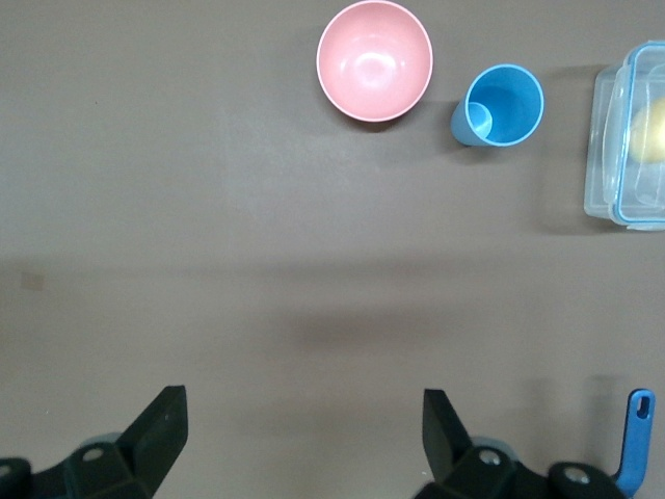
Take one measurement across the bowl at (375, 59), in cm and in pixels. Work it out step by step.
Physical size ≈ 13.6 cm
Edge pixels: (317, 60), (432, 60)
Apparent size = 432 - 317 = 115 px
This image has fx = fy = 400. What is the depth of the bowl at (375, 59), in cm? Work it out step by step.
Depth = focal length · physical size / apparent size = 400 · 13.6 / 115 = 47.3 cm
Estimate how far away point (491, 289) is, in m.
0.554
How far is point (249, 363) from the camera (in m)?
0.568
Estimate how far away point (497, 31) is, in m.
0.511
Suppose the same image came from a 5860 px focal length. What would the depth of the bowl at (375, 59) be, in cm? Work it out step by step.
Depth = focal length · physical size / apparent size = 5860 · 13.6 / 115 = 693.0 cm
